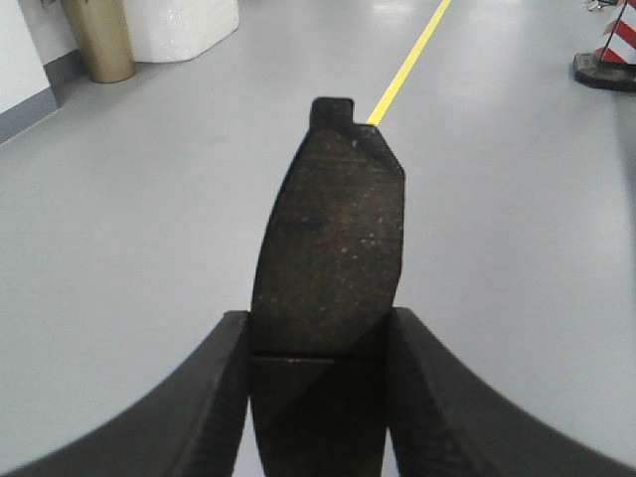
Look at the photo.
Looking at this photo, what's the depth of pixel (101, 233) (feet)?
roughly 5.5 feet
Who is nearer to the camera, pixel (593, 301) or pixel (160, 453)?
pixel (160, 453)
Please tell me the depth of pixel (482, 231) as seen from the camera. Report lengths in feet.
roughly 5.5 feet
